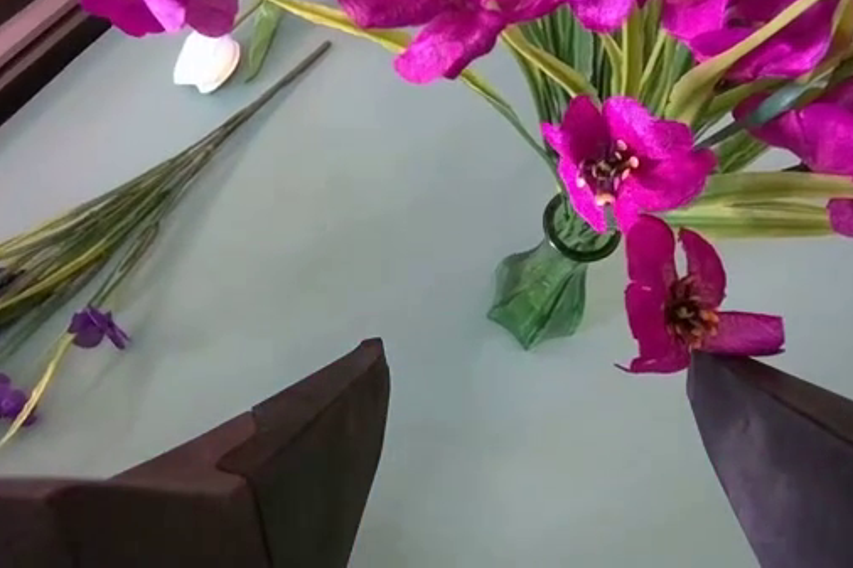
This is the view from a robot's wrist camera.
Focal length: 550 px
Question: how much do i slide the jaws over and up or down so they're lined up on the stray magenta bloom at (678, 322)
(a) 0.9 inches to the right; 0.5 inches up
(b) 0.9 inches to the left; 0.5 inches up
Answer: a

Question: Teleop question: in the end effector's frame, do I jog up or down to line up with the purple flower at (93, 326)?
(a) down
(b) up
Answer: a

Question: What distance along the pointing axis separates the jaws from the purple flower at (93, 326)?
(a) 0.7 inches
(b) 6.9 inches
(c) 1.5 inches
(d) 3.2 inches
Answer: b

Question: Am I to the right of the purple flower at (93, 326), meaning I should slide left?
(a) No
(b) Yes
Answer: b

